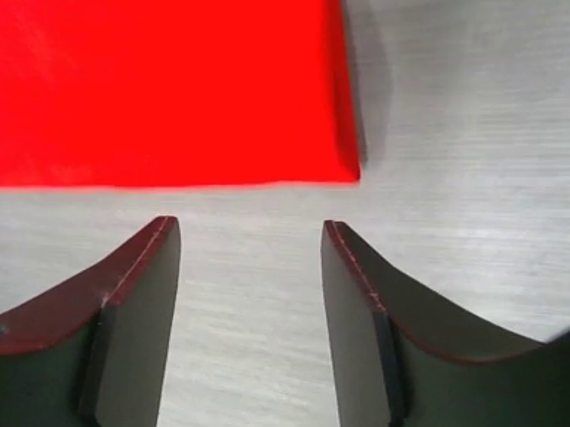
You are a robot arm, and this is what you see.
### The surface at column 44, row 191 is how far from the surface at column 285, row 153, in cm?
14.7

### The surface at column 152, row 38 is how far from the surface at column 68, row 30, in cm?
3.9

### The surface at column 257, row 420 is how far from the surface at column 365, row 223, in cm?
13.4

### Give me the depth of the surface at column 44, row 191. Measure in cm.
29.4

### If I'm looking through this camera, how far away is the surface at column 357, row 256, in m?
0.114

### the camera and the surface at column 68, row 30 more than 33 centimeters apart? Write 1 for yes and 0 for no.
0

